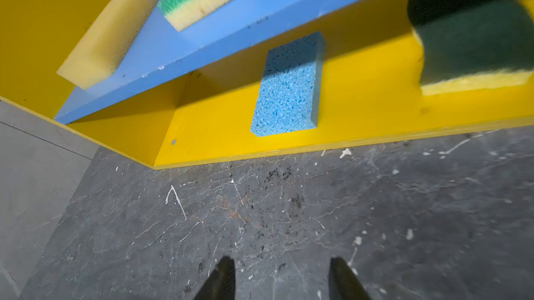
### After turning the image a quarter turn clockwise, would the wavy sponge at <90, 64> sit below or above the blue sponge at <286, 108>?
above

### Poking the wavy sponge at <90, 64> so it moves toward the image's vertical centre line: left or right side?
left

